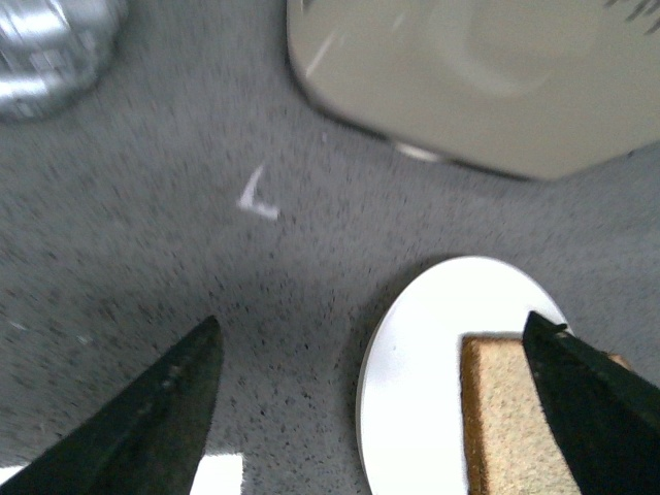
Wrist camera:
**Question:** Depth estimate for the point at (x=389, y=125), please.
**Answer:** 241 millimetres

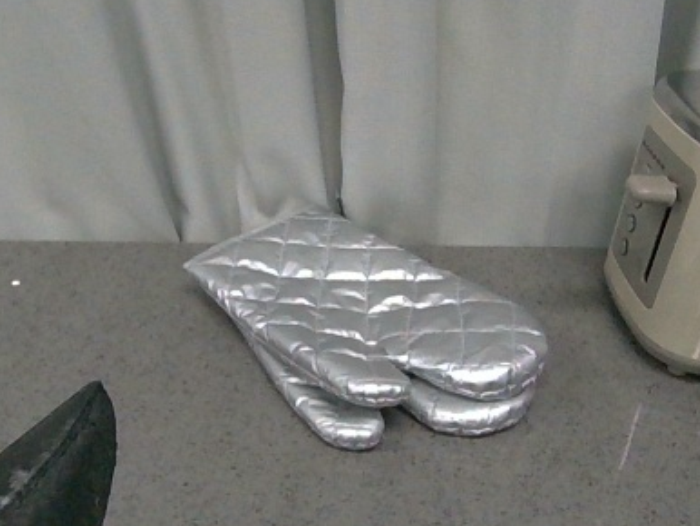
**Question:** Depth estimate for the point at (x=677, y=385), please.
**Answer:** 526 millimetres

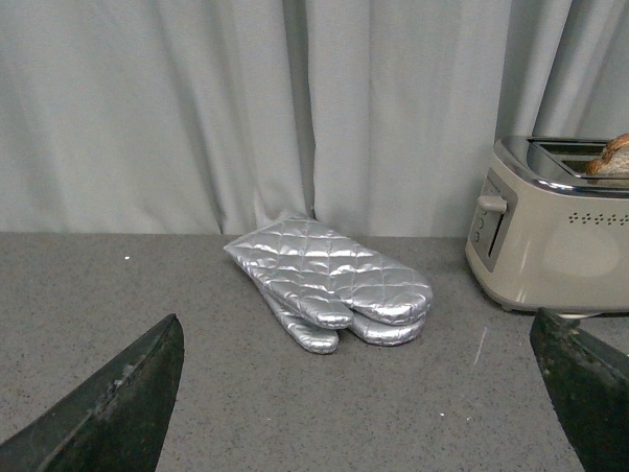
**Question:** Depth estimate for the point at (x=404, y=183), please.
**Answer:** 637 millimetres

